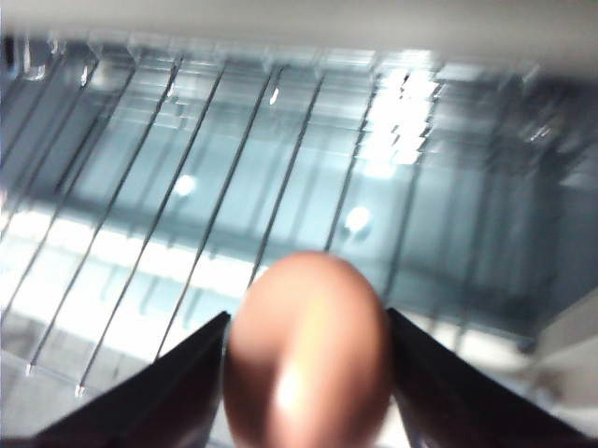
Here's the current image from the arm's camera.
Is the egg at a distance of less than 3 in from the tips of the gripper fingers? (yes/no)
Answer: Yes.
